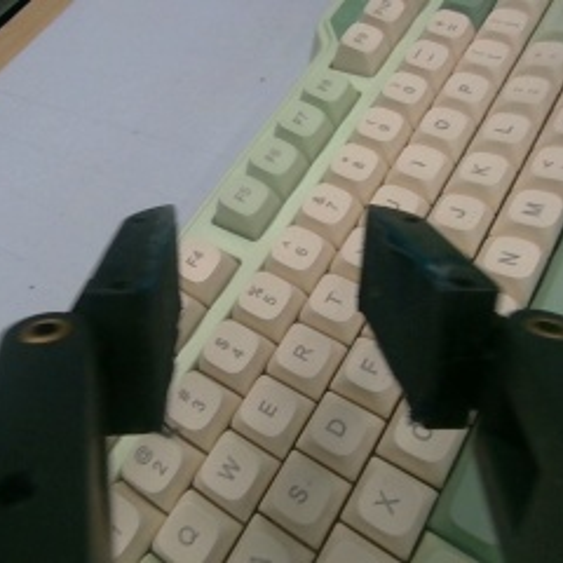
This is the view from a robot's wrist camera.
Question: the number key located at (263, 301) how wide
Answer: I'd put it at 16 mm.

